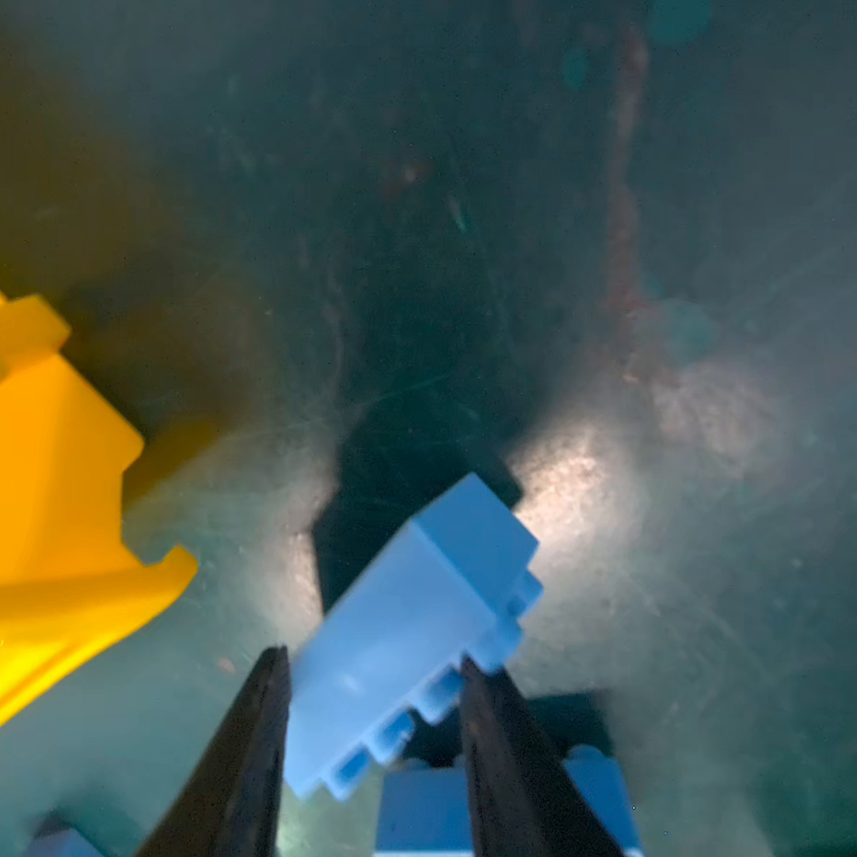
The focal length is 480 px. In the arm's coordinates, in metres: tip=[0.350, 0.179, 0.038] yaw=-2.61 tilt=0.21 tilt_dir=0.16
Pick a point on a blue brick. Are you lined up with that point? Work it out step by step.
Blue brick: pixel (413, 630)
Where the gripper would land: (354, 662)
Gap right in the picture ≈ 0.011 m
Gap up in the picture ≈ 0.011 m
Picture right, in the arm's axes = (cos(yaw), sin(yaw)) = (cos(-2.61), sin(-2.61)) = (-0.862, -0.507)
Picture up, in the arm's axes = (-sin(yaw), cos(yaw)) = (0.507, -0.862)
Move = gap right × picture right + gap up × picture up = 0.011 × (-0.862, -0.507) + 0.011 × (0.507, -0.862) = (-0.004, -0.015) m
Goal = tip + move = (0.350, 0.179) + (-0.004, -0.015) = (0.346, 0.164) m
Length of the move = √((-0.004)² + (-0.015)²) = 0.016 m
Lined up (within 0.02 m)? 0.016 < 0.02, so yes
